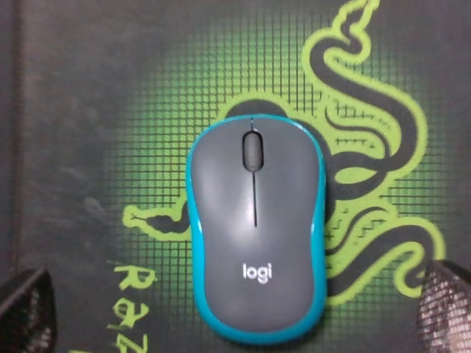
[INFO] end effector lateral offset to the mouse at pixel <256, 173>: 0.011 m right.
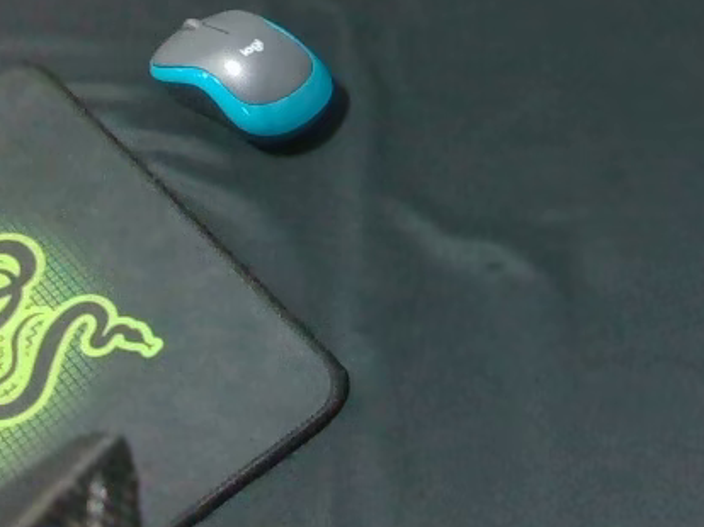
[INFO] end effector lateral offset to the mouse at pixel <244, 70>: 0.115 m left.
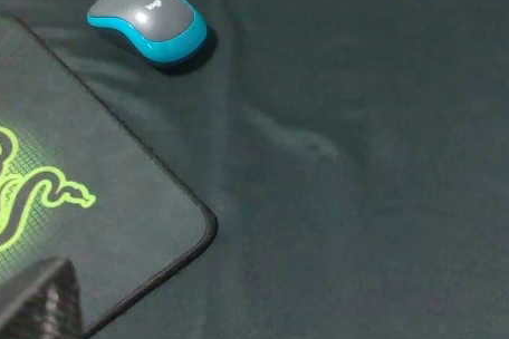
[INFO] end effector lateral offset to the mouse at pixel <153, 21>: 0.112 m left.
